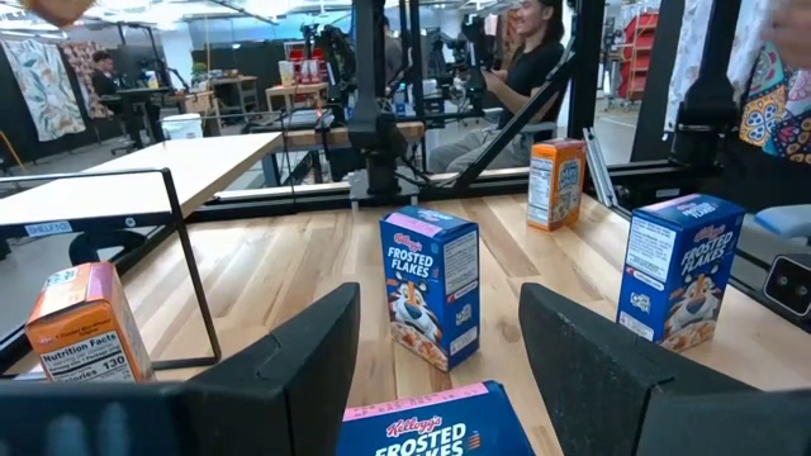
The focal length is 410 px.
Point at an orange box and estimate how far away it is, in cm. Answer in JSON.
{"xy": [559, 153], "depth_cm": 55.3}
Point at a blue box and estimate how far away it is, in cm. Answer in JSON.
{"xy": [458, 422], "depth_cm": 13.7}
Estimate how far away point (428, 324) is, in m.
0.34
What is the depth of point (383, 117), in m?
0.69
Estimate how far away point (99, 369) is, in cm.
24.2
